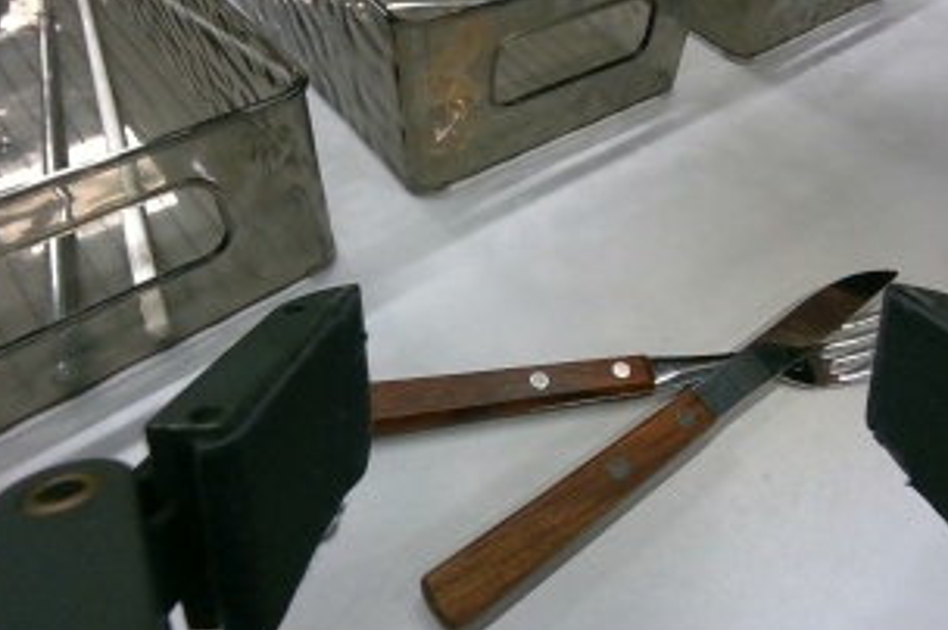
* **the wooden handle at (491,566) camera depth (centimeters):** 17
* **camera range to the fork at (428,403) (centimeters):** 20
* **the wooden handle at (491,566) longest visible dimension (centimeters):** 10
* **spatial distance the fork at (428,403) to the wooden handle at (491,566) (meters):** 0.05
